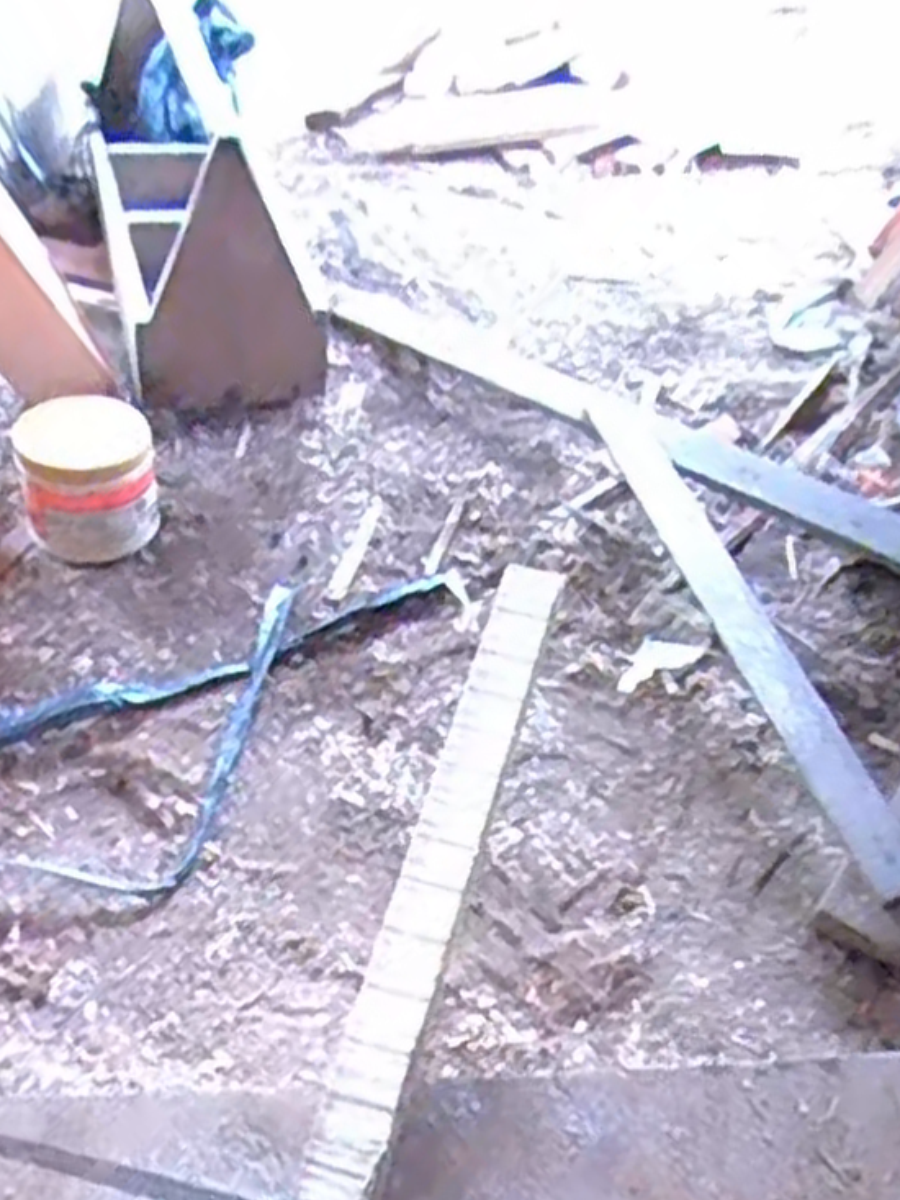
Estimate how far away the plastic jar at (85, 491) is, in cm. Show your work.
Edge pixels: (85, 395), (85, 566)
True span ≈ 13.3 cm
Apparent span = 566 - 395 = 171 px
Focal length ≈ 1170 px
Distance from the camera = focal length × true span / apparent span = 1170 × 13.3 / 171 = 91.0 cm
